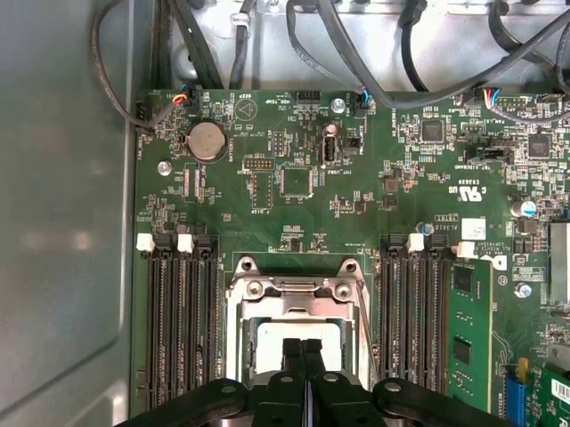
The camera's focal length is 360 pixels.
The distance between the lens and the surface at (445,41) is 20.6 cm.
The estimated depth of the surface at (366,384) from the camera is 18.5 cm.
From where the picture was taken, the surface at (251,369) is about 18.6 cm away.
In this photo, of the surface at (74,333) and the surface at (229,158), the one closer to the camera is the surface at (74,333).
Along the camera's viewing axis, the surface at (134,190) is 19.3 cm out.
A straight line from the surface at (445,41) to the surface at (134,190) would be 19.9 cm long.
